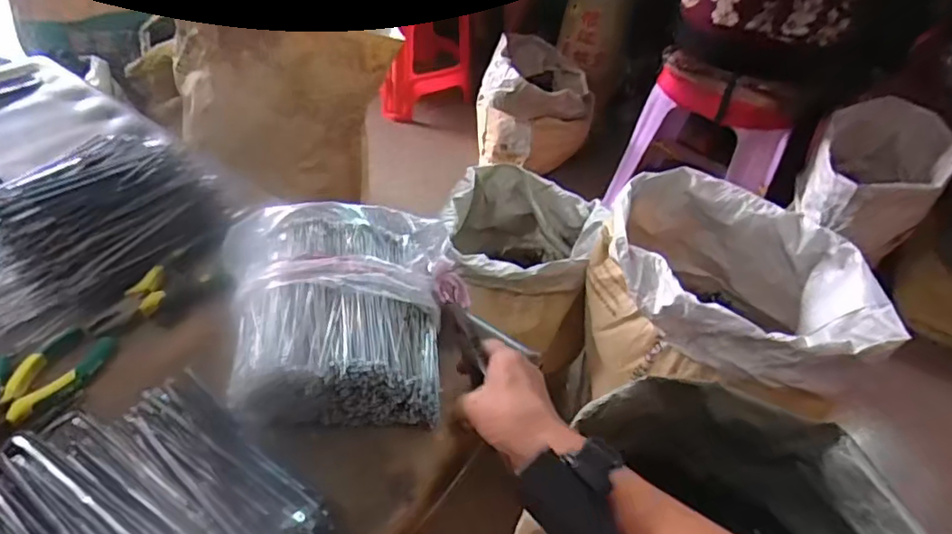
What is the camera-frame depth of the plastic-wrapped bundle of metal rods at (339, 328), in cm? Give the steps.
Edges: (226, 265), (453, 265)
True size across the line of sight ~ 20.6 cm
Size in pixels = 453 - 226 = 227 px
Focal length ~ 580 px
Depth = focal length * true size / size in pixels = 580 * 20.6 / 227 = 52.6 cm
